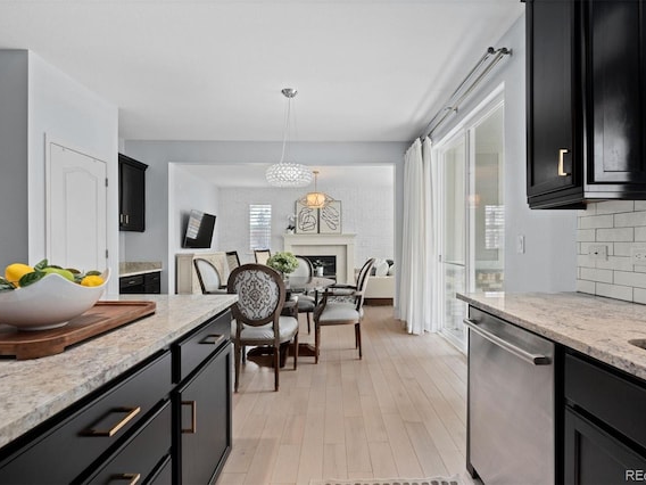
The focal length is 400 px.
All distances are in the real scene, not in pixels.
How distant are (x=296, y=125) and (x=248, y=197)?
15.7ft

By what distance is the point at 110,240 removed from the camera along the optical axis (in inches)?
165

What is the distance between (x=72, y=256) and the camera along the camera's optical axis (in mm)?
3556

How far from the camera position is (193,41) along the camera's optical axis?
9.22 feet

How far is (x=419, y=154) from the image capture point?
4.78 m

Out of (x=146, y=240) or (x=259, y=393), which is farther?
(x=146, y=240)

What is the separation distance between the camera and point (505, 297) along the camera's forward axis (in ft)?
5.93

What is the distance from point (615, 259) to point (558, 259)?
419 mm

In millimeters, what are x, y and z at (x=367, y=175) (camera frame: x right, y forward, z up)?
(878, 7753, 1295)

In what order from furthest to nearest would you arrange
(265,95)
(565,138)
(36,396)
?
(265,95)
(565,138)
(36,396)

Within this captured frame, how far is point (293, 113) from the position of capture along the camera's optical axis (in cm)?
432

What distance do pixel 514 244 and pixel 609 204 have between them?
0.88 m

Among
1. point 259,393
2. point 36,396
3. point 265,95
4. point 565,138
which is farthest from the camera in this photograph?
point 265,95

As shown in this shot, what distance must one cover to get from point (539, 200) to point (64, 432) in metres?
1.94

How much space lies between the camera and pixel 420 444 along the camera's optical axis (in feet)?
7.33

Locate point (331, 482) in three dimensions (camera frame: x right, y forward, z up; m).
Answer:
(0.04, 1.91, -1.14)

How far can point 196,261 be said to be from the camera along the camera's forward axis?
13.2 feet

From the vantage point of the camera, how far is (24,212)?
3091mm

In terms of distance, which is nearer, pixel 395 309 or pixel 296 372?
pixel 296 372

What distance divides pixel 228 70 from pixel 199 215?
4526mm

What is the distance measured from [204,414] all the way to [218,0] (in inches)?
87.4

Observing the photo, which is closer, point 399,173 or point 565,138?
point 565,138

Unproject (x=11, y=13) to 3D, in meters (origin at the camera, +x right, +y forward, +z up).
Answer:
(-1.94, 2.56, 1.43)
